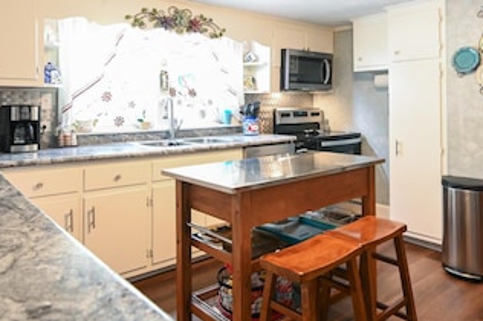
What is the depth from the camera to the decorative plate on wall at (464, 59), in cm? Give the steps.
Edges: (451, 60), (481, 60)
Actual size across the view: about 24.4 cm
Apparent size = 481 - 451 = 30 px
Focal length: about 400 px
Distance from the camera = focal length * actual size / apparent size = 400 * 24.4 / 30 = 325.3 cm
